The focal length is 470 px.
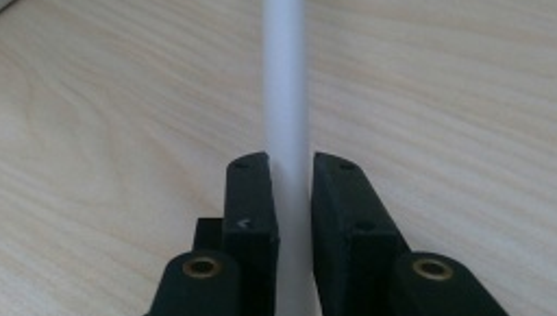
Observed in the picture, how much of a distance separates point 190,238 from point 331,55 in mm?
86

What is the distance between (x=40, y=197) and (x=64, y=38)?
0.229 ft

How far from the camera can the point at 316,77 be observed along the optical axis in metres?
0.175

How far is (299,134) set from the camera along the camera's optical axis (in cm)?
11.6

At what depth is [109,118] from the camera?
0.548 ft

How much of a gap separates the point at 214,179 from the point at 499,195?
3.57 inches

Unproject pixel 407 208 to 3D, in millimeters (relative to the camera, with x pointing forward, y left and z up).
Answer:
(152, -40, -16)

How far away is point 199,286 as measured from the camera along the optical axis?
0.214 feet

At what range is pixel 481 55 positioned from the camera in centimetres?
18.0

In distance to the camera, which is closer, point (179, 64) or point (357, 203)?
point (357, 203)

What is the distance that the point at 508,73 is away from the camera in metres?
0.176

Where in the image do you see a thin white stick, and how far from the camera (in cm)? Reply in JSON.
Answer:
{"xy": [283, 27], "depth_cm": 13.2}

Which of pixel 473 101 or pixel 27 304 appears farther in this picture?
pixel 473 101

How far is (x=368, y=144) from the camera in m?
0.162

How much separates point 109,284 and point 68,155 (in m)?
0.049

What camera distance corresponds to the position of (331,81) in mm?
175

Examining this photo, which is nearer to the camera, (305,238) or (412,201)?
(305,238)

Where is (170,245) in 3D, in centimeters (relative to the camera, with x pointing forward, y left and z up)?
(14.6, 3.4, -2.7)
